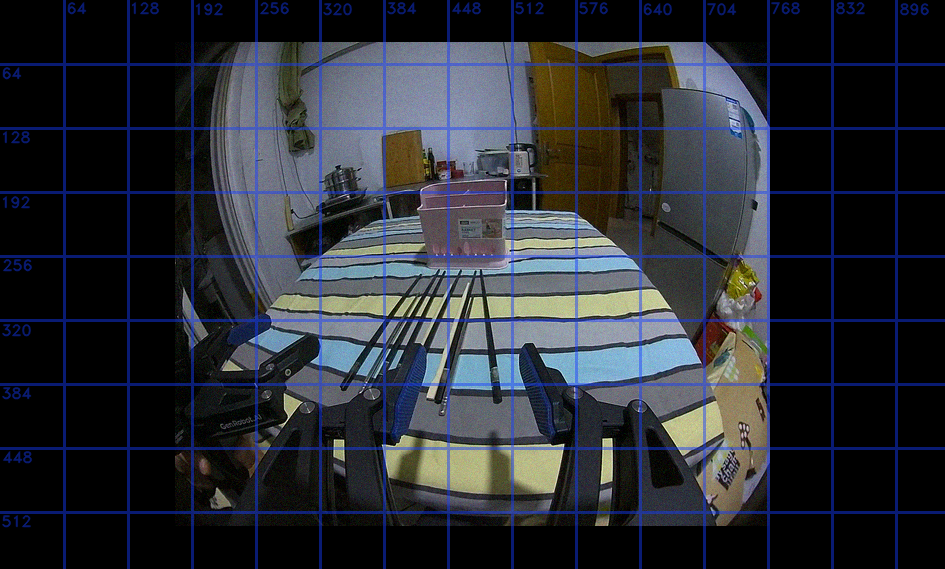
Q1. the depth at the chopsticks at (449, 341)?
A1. approximately 25.9 cm

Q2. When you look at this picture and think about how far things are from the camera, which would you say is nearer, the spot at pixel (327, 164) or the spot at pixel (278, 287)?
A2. the spot at pixel (278, 287)

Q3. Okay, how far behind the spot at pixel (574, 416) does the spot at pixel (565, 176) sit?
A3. approximately 149.4 cm

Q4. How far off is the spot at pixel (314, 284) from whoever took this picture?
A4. approximately 40.5 cm

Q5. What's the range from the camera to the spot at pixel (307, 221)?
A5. approximately 122.6 cm

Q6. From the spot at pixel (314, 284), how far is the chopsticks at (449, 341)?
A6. approximately 34.9 cm

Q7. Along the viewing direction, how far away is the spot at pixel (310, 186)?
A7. approximately 136.2 cm

